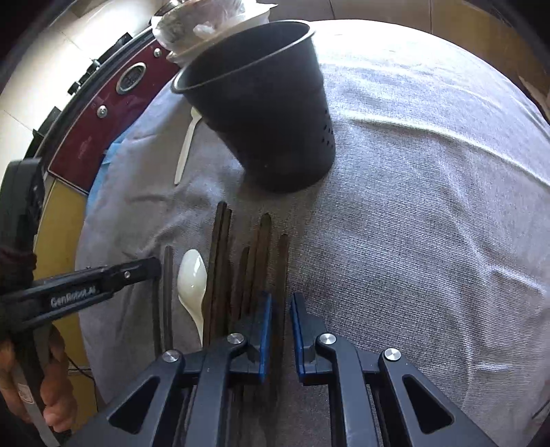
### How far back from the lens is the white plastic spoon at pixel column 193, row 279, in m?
about 0.149 m

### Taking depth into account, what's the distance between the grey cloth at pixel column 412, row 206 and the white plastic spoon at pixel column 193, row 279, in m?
about 0.167 m

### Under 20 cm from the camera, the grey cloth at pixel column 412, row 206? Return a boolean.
true

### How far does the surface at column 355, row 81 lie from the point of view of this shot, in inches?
about 6.7 in

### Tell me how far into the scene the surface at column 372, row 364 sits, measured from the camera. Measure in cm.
about 6.7 cm

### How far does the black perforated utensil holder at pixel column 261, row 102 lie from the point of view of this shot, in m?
about 0.078 m

